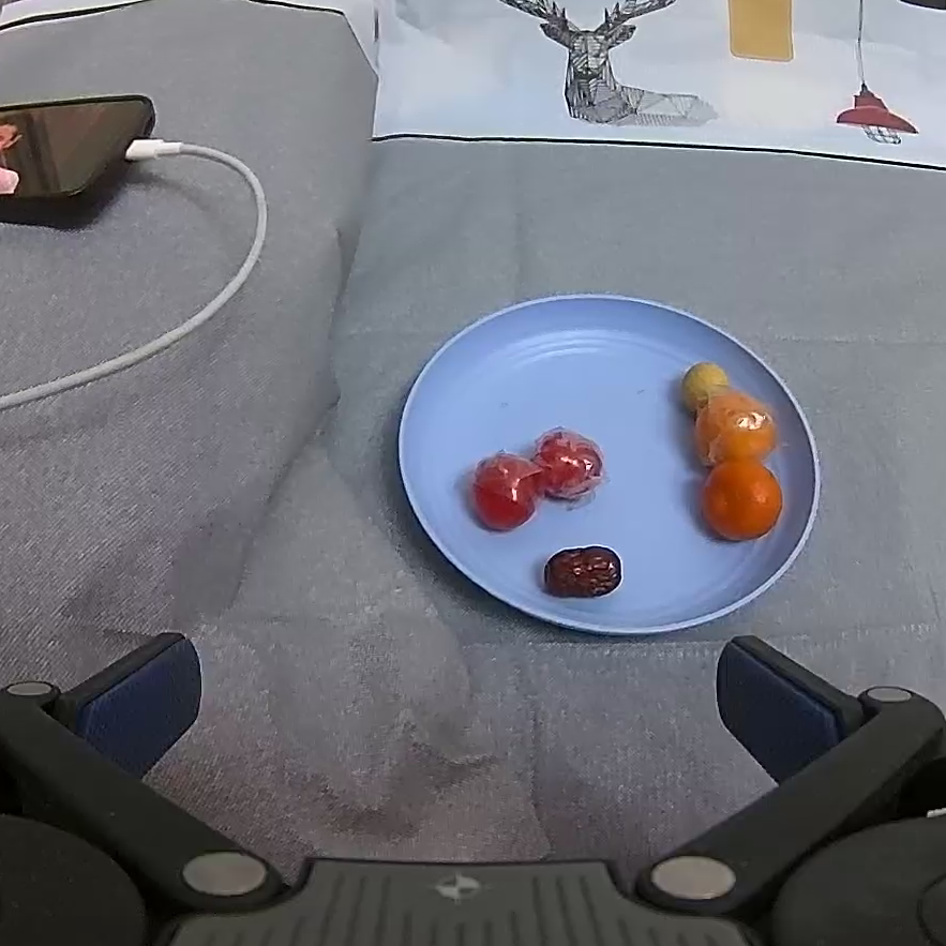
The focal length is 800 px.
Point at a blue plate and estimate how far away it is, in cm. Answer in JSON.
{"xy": [487, 387], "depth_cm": 41.0}
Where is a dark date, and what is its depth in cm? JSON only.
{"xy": [581, 573], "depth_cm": 33.1}
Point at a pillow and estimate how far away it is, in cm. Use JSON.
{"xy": [60, 333], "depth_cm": 25.0}
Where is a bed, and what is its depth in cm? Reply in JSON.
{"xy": [914, 485], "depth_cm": 37.3}
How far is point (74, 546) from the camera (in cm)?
21.5
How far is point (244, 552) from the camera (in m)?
0.282
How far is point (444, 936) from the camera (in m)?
0.053
